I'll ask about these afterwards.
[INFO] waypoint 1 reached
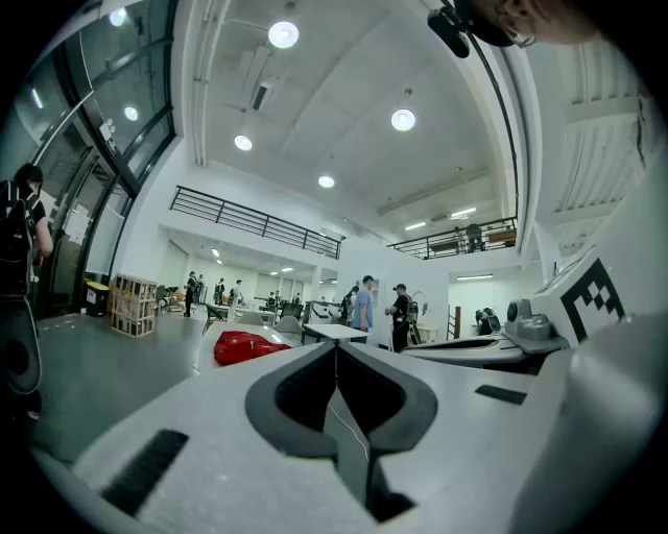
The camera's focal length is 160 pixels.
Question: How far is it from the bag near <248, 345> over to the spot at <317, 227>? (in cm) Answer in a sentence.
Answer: Taking depth into account, the bag near <248, 345> and the spot at <317, 227> are 557 centimeters apart.

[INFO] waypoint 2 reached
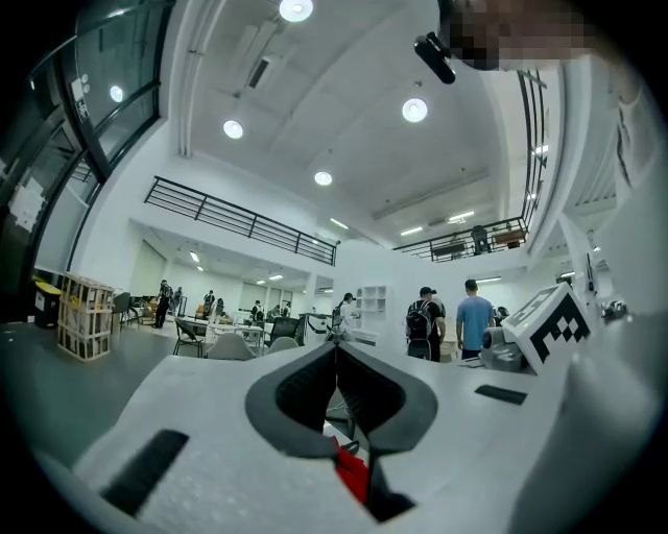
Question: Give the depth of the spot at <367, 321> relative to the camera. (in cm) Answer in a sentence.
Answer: The depth at the spot at <367, 321> is 375 centimeters.

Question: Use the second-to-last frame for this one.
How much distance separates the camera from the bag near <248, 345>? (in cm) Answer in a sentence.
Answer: Seen from the camera, the bag near <248, 345> lies at a depth of 69 centimeters.

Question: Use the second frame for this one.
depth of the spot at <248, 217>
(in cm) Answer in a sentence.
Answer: Looking through the camera, the spot at <248, 217> is about 396 centimeters away.

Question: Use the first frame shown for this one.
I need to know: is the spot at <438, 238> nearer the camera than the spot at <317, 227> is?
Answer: yep

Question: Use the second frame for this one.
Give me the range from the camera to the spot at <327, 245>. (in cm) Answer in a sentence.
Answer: The z-distance from the camera to the spot at <327, 245> is 561 centimeters.

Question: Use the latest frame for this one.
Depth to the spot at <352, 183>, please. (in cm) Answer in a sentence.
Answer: The spot at <352, 183> lies at roughly 501 centimeters from the camera.

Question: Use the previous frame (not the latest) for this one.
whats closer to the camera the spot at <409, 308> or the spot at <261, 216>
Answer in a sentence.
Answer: Of the two, the spot at <409, 308> and the spot at <261, 216>, the one nearest the camera is the spot at <409, 308>.

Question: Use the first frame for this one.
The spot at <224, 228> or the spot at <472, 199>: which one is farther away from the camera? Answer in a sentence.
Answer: Of the spot at <224, 228> and the spot at <472, 199>, the camera is farther from the spot at <472, 199>.

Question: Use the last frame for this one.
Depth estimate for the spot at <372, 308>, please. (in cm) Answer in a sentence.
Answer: The depth at the spot at <372, 308> is 381 centimeters.

